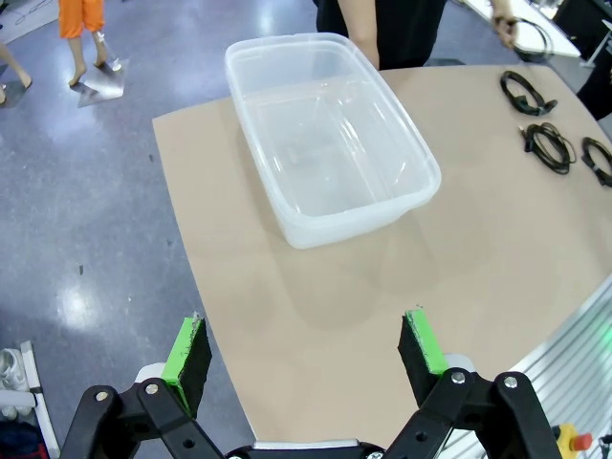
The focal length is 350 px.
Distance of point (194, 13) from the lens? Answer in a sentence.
In this image, the depth of point (194, 13) is roughly 83.9 inches.

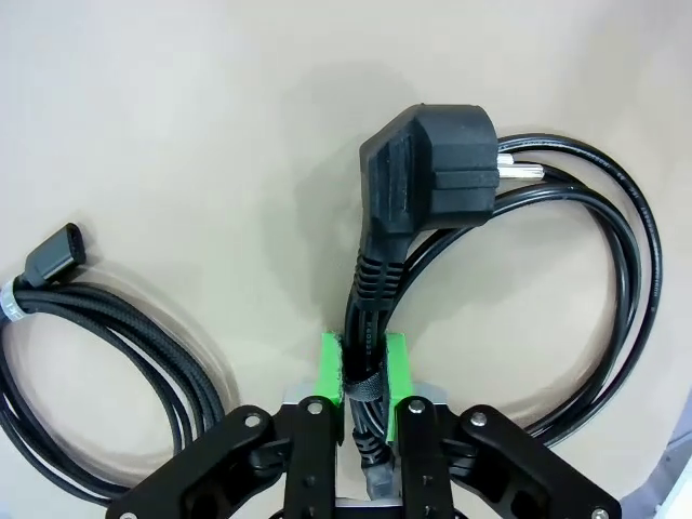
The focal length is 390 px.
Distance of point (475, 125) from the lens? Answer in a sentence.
In this image, the depth of point (475, 125) is roughly 3.9 inches.

